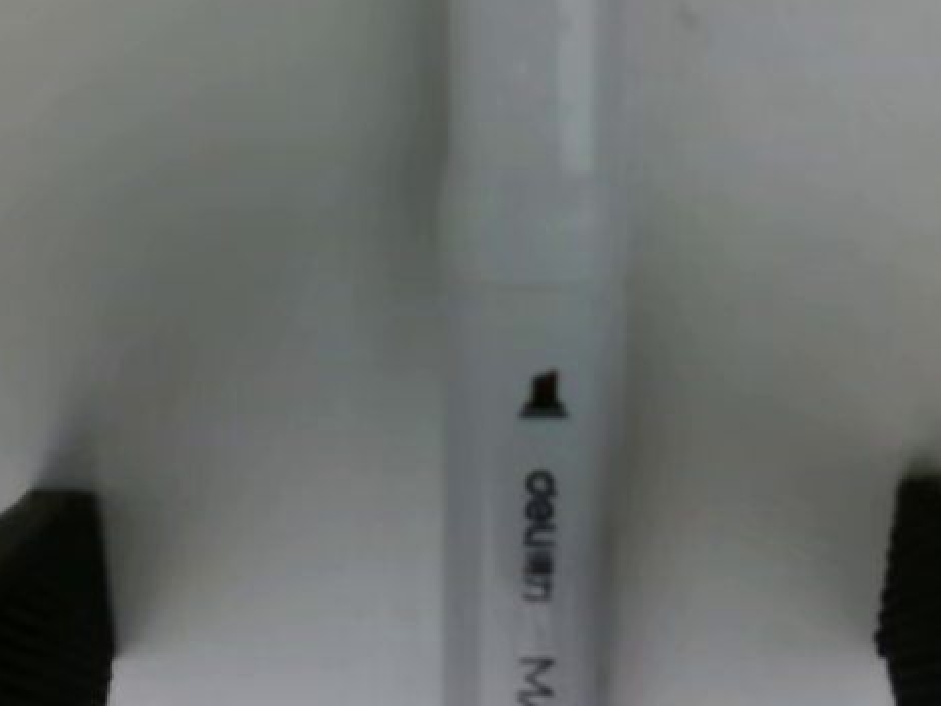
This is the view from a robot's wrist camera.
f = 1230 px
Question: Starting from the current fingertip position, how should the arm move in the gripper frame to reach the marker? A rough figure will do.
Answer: To touch the marker, the robot must shift its gripper 3 mm to the right, 37 mm up and 12 mm back.

